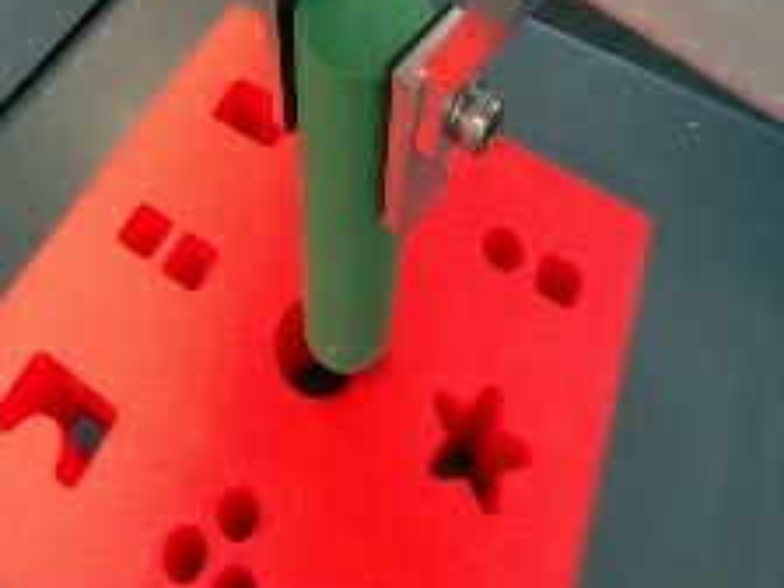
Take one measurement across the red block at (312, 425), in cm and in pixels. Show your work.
Actual span ~ 22.8 cm
Edges: (19, 279), (580, 559)
Span in the image = sqrt((580 - 19)**2 + (559 - 279)**2) = 627 px
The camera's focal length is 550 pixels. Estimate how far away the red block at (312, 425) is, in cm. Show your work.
Distance from the camera = focal length * actual span / span in the image = 550 * 22.8 / 627 = 20.0 cm
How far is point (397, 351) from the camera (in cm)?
21.5
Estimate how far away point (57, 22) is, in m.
0.350
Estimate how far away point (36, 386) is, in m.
0.216
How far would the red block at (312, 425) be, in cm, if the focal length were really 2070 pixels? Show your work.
Distance from the camera = focal length * actual span / span in the image = 2070 * 22.8 / 627 = 75.3 cm
